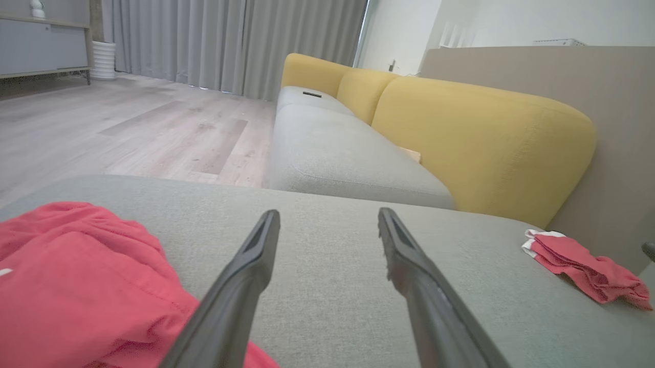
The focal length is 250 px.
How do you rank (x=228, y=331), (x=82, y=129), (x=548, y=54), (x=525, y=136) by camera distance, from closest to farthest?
(x=228, y=331) → (x=525, y=136) → (x=548, y=54) → (x=82, y=129)

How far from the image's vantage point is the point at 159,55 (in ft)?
10.083

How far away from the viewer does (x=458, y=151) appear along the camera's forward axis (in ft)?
2.886

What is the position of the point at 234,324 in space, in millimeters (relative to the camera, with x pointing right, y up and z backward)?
(-23, -32, -61)

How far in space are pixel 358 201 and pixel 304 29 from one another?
349.6cm

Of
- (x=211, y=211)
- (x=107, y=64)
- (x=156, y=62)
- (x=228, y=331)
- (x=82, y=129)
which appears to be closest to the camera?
(x=228, y=331)

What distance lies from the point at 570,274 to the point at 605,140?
625 millimetres

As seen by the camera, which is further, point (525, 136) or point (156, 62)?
point (156, 62)

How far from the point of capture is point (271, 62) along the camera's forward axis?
3338 mm

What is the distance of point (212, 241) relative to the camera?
29.8 cm

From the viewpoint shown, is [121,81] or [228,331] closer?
[228,331]

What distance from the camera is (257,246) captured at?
0.082 m

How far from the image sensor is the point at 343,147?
85.0 cm

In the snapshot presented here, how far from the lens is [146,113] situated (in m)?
1.867

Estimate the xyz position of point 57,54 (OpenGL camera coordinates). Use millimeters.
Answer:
(-2060, 1076, -1763)

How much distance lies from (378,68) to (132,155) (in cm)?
229.0

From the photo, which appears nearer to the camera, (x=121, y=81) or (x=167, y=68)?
(x=121, y=81)

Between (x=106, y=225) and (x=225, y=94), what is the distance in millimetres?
3484

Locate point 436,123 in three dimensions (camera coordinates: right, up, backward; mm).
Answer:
(450, 295, -1026)

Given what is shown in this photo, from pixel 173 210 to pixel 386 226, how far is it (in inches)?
13.37

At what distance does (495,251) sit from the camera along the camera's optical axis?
425 millimetres

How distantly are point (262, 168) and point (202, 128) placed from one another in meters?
0.750

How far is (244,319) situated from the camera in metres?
0.066
